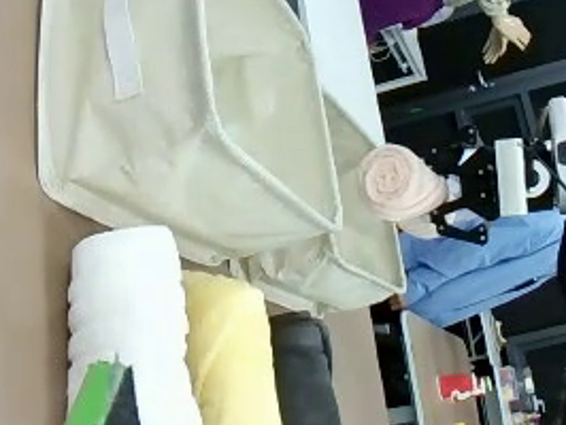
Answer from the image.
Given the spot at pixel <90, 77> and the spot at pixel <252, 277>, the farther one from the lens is the spot at pixel <252, 277>.
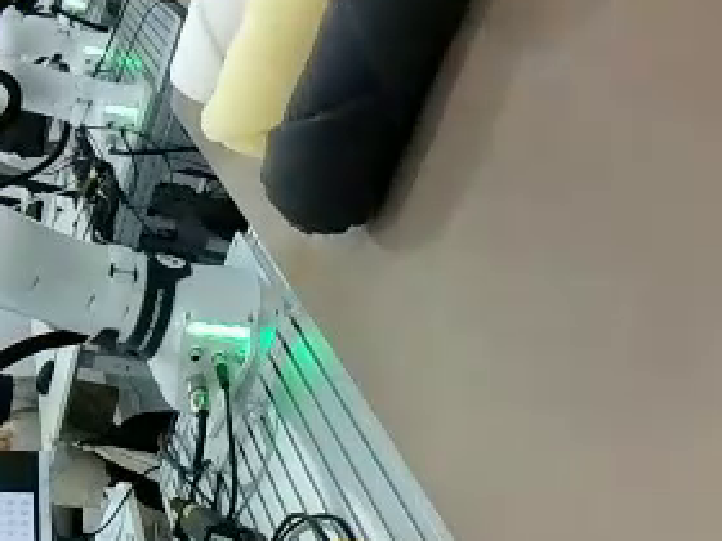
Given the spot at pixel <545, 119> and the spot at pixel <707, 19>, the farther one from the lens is the spot at pixel <545, 119>.
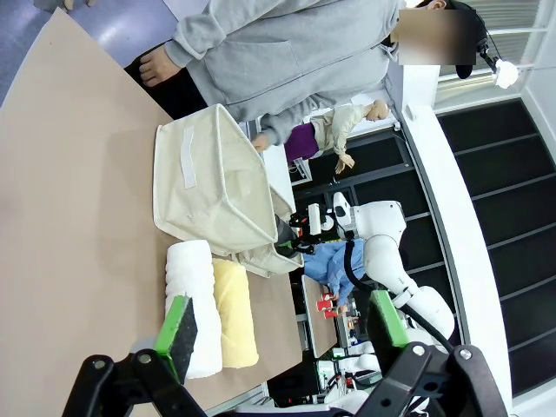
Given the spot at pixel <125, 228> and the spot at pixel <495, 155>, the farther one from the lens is the spot at pixel <495, 155>.
